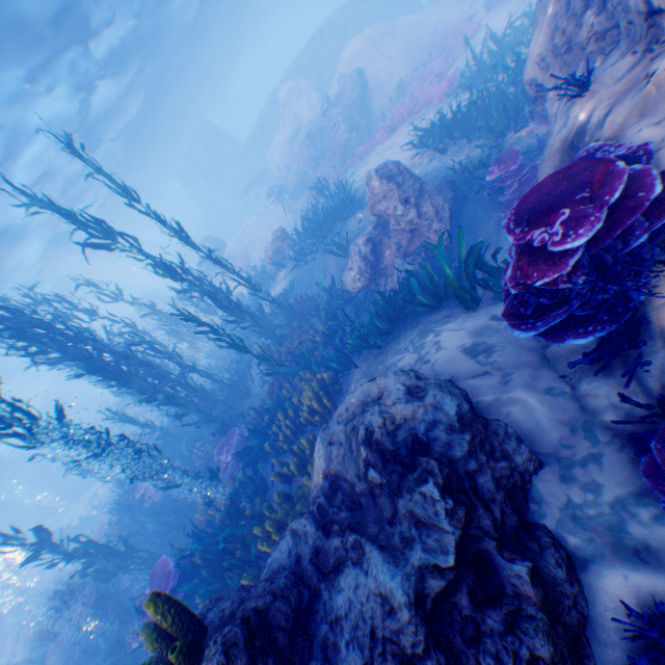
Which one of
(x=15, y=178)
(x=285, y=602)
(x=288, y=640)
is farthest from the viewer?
(x=15, y=178)

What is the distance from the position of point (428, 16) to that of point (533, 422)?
1028 inches

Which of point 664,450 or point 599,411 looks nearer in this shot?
point 664,450

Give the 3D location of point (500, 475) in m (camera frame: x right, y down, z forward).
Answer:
(1.57, 1.34, 3.12)

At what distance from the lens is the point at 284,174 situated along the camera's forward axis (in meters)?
27.8

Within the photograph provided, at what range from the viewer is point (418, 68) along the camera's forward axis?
62.8 ft

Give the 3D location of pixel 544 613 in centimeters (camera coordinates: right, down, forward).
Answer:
(149, 197, 233)

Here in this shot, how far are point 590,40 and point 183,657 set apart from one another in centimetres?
931

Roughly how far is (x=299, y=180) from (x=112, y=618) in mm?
22984

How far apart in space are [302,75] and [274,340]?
3122 centimetres

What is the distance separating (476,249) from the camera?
18.5 feet

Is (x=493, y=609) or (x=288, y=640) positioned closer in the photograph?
(x=493, y=609)

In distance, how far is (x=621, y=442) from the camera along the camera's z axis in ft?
9.66

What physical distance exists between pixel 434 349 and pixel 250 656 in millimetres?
4119

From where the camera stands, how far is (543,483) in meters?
3.00

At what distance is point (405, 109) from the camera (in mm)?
14789

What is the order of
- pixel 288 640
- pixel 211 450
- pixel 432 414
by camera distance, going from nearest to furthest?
pixel 288 640, pixel 432 414, pixel 211 450

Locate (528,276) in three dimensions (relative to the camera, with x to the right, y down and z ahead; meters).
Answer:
(1.84, -0.52, 3.13)

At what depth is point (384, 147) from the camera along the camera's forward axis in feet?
48.7

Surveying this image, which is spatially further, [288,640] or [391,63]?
[391,63]

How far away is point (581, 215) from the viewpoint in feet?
9.07

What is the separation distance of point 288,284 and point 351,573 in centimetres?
1233

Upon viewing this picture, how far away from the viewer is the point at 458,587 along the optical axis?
2682 millimetres
